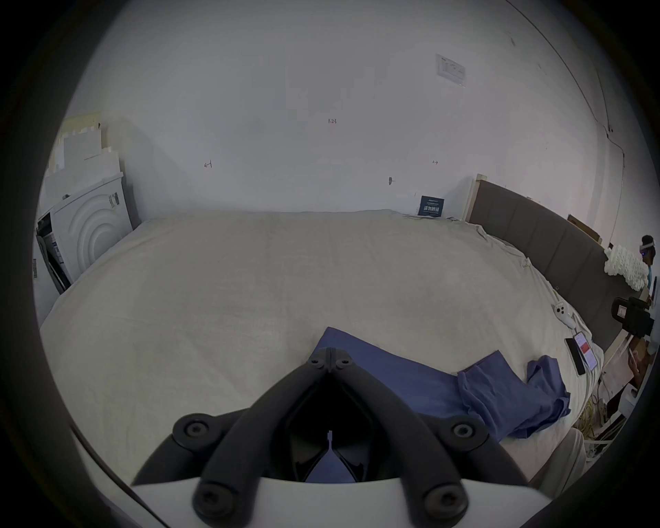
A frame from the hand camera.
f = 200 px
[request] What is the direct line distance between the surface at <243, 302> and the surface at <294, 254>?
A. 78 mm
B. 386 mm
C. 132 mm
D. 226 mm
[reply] D.
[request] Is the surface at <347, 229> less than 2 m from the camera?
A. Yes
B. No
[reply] A.
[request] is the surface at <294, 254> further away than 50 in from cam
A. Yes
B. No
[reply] B.
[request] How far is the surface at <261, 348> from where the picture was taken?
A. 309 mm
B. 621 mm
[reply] A.
